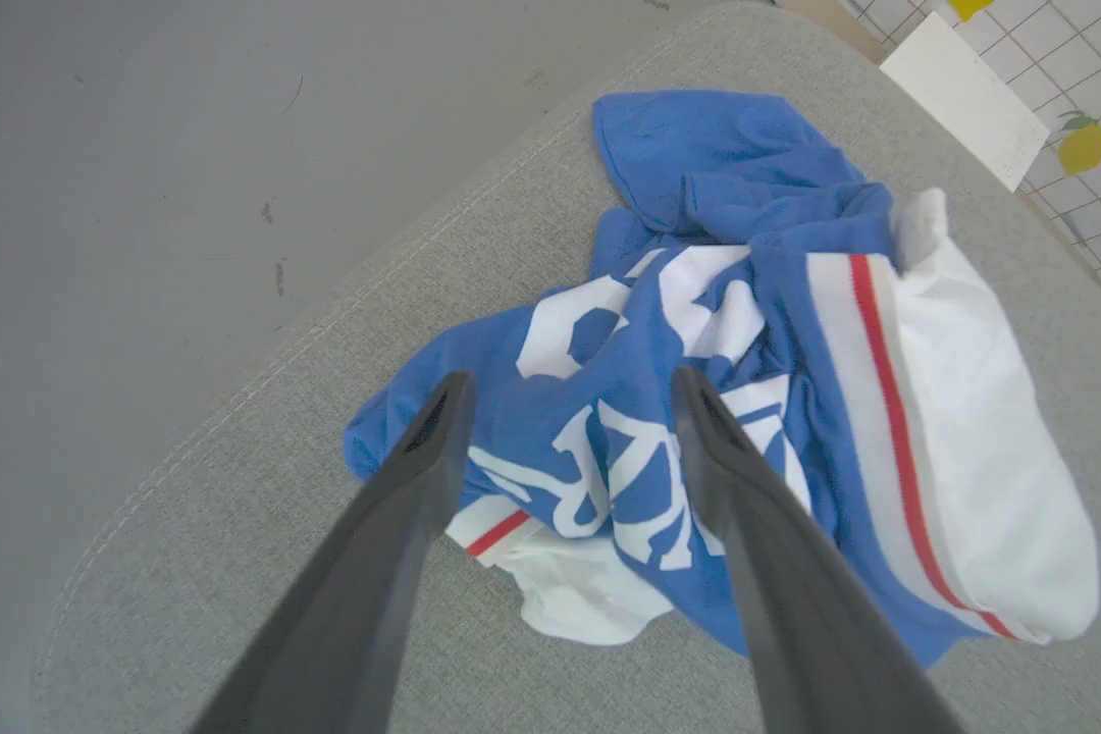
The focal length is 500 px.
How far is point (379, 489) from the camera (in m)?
0.075
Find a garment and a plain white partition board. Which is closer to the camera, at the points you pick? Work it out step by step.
Garment: pixel (744, 286), depth ≈ 15.2 cm
Plain white partition board: pixel (935, 64), depth ≈ 60.0 cm
Compare the depths: 15.2 < 60.0
Closer: garment
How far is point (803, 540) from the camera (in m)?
0.066
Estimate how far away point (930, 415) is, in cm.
12.6
